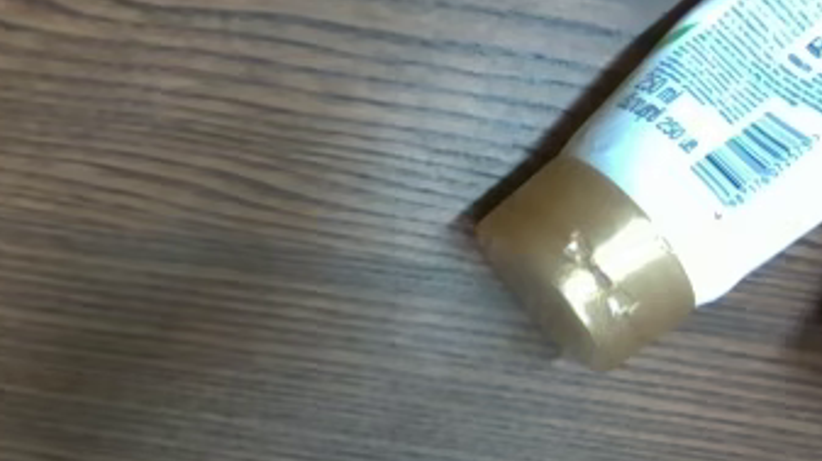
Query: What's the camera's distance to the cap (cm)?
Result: 16.9
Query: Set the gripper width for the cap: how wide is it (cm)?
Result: 3.2
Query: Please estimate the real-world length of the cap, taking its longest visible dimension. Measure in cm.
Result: 4.5
